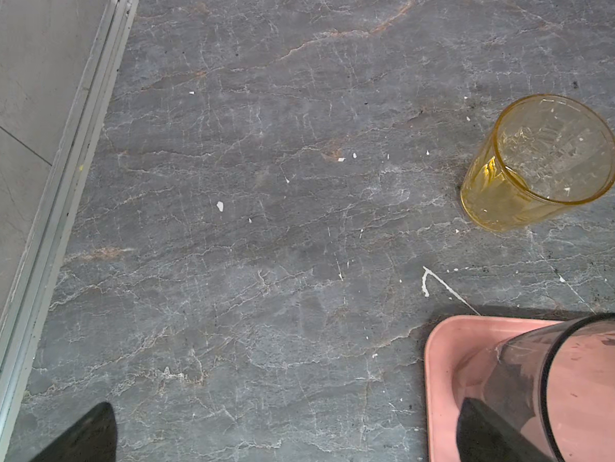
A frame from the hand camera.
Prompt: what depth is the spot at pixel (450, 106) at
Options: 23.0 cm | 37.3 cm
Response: 37.3 cm

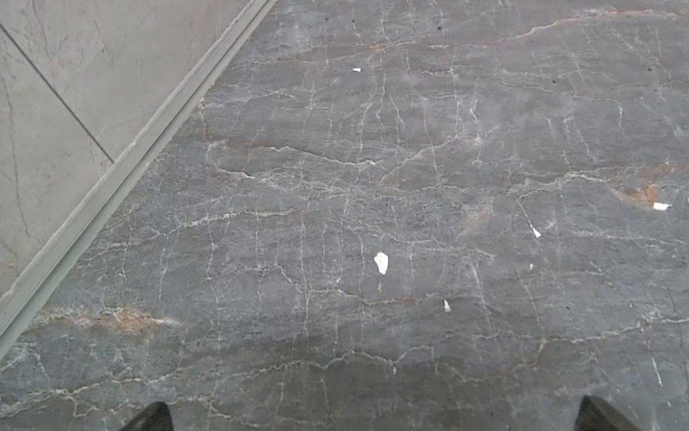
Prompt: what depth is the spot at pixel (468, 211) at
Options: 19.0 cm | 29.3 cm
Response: 19.0 cm

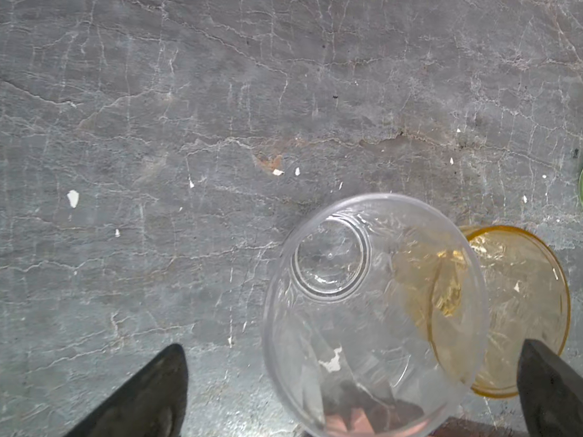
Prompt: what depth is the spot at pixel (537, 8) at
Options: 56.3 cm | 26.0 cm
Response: 26.0 cm

